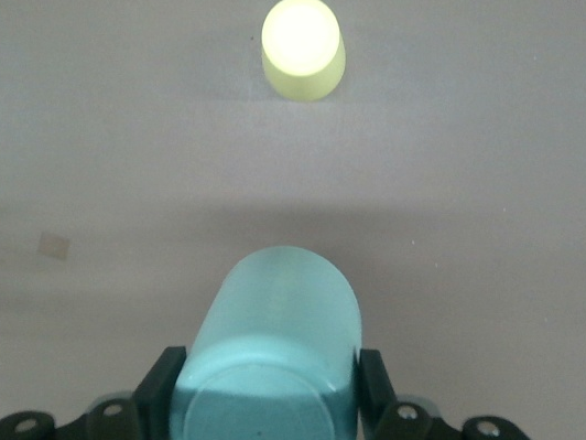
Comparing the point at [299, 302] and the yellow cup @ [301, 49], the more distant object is the yellow cup @ [301, 49].
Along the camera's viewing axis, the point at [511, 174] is 388 millimeters out.
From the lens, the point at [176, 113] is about 396 millimeters away.
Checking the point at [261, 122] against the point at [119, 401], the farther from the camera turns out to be the point at [261, 122].
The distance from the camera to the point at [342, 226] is 405 millimeters.
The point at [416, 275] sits 408 millimeters from the camera.
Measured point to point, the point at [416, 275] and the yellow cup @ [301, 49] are 234 millimeters apart.
